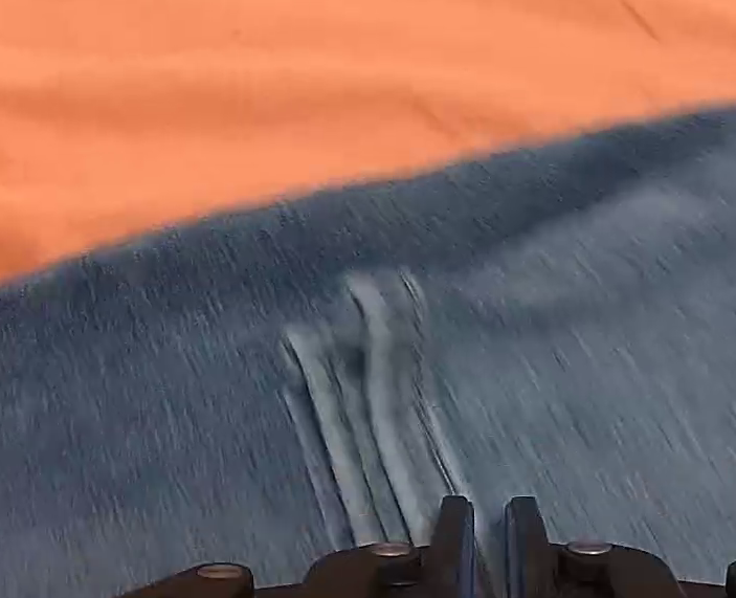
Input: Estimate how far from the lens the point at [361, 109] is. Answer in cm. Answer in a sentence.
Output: The range from the camera to the point at [361, 109] is 26.7 centimetres.
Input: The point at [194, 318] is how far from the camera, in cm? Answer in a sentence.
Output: The camera sees the point at [194, 318] at a depth of 21.0 centimetres.
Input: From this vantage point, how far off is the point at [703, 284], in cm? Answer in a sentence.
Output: Looking through the camera, the point at [703, 284] is about 19.3 centimetres away.
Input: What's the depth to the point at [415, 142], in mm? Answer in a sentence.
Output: Looking through the camera, the point at [415, 142] is about 255 millimetres away.
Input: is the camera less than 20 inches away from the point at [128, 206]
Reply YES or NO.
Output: YES
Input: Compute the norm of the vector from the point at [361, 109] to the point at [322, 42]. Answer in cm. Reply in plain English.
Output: Straight-line distance, the point at [361, 109] to the point at [322, 42]: 4.3 centimetres.
